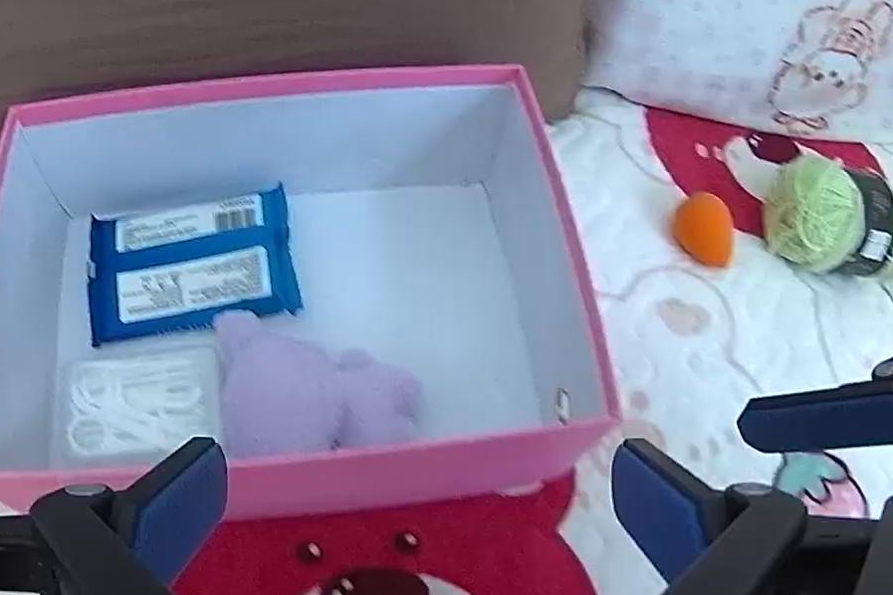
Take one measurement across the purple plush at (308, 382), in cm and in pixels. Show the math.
Physical span ≈ 10.2 cm
Endpoints: (219, 388), (414, 377)
Span in pixels = √((414 − 219)² + (388 − 377)²) = 195 px
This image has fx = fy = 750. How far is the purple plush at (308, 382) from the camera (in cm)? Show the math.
Distance = focal length × physical span / span in pixels = 750 × 10.2 / 195 = 39.2 cm
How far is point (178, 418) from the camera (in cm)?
36.4
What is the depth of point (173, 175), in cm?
42.6
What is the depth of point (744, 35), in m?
0.47
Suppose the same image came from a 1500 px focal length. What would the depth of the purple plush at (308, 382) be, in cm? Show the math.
Distance = focal length × physical span / span in pixels = 1500 × 10.2 / 195 = 78.5 cm
